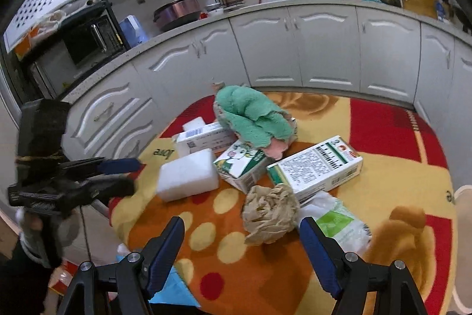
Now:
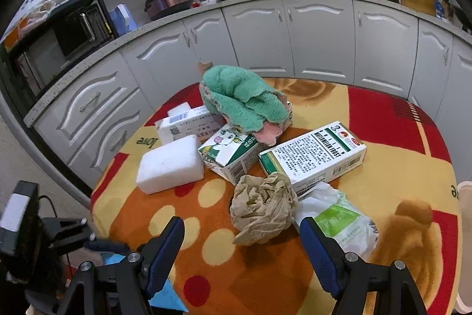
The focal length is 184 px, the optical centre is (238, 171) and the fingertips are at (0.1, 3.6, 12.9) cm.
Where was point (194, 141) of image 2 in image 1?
[209, 154]
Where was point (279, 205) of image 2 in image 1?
[283, 211]
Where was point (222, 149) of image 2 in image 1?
[235, 163]
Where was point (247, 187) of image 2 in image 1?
[256, 196]
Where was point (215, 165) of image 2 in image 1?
[229, 176]
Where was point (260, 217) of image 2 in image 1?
[267, 221]
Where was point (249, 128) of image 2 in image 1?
[259, 144]
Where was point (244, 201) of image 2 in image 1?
[254, 208]
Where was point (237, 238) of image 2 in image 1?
[247, 238]
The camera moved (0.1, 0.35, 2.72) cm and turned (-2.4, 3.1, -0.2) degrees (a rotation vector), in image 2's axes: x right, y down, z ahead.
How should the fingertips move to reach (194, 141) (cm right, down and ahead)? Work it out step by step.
Match in image 1: (209, 154)
Lens distortion: small
Without the rotation = (209, 154) rotated by (2.4, -3.1, 0.2) degrees = (199, 146)
Disparity in x = 199 - 194 = 5 px, too small to triangulate
Estimated depth ~ 22.0 cm
Right of the camera ~ -5.5 cm
Down from the camera ~ -3.8 cm
From the fingertips = (right, down, depth) - fingertips = (-5.5, -3.8, 22.0) - (0.1, 3.6, 12.9) = (-5.6, -7.4, 9.1) cm
If I closed now, would that point be between the fingertips? no
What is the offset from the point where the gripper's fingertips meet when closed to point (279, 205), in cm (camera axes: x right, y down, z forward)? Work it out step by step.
Match in image 1: (283, 211)
Lens distortion: small
Without the rotation = (283, 211) rotated by (2.4, -3.1, 0.2) degrees = (272, 203)
Disparity in x = 272 - 279 = -7 px, too small to triangulate
Estimated depth ~ 12.5 cm
Right of the camera = (x - centre x) * depth / focal length = (279 - 238) * 12.5 / 184 = 2.8 cm
Down from the camera = (y - centre y) * depth / focal length = (205 - 171) * 12.5 / 184 = 2.3 cm
From the fingertips = (right, down, depth) - fingertips = (2.8, 2.3, 12.5) - (0.1, 3.6, 12.9) = (2.7, -1.3, -0.4) cm
If I closed now, would that point be between the fingertips? maybe
